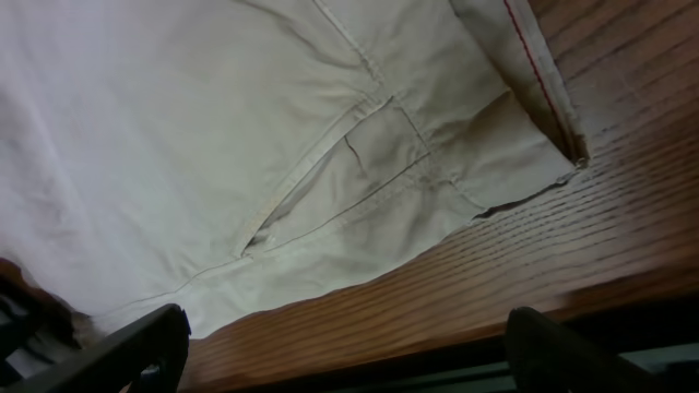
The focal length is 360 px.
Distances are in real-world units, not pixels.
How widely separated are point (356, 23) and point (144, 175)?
0.179 m

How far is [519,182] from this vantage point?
5.31 inches

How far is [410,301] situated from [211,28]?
0.197m

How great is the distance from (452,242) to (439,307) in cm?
5.4

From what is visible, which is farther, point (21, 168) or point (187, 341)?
point (21, 168)

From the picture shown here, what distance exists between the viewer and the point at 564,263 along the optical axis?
185 mm

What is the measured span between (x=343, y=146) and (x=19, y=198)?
32.0 centimetres

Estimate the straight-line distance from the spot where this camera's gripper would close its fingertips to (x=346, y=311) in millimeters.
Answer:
172

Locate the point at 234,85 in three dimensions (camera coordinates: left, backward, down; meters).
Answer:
(0.056, -0.177, -0.055)

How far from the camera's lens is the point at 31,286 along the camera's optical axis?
40.7 centimetres

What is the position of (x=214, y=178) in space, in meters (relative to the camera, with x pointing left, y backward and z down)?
(0.078, -0.211, -0.010)

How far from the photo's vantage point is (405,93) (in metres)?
0.147

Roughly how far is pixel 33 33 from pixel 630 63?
0.306m

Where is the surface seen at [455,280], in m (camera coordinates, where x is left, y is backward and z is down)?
(-0.066, -0.214, 0.051)

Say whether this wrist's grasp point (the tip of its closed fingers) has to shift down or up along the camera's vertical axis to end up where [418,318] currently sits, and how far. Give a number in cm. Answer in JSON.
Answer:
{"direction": "down", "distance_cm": 4.9}

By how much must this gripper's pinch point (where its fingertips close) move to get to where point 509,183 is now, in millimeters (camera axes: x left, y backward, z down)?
(-63, -42, -39)

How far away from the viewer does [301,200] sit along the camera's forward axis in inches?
7.77

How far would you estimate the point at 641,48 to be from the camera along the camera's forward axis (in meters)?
0.129

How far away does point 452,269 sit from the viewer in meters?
0.210

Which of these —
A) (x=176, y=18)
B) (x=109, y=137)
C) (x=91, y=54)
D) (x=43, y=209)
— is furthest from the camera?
(x=43, y=209)

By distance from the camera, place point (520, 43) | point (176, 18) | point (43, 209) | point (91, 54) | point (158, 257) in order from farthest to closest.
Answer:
point (43, 209) → point (158, 257) → point (91, 54) → point (176, 18) → point (520, 43)

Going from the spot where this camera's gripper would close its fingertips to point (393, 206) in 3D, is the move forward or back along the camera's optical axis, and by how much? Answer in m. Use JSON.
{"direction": "forward", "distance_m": 0.080}

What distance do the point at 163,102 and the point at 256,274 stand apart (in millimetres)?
127

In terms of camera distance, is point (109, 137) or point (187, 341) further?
point (109, 137)

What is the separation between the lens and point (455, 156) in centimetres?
14.2

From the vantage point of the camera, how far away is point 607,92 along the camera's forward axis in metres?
0.140

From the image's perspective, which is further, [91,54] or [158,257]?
[158,257]
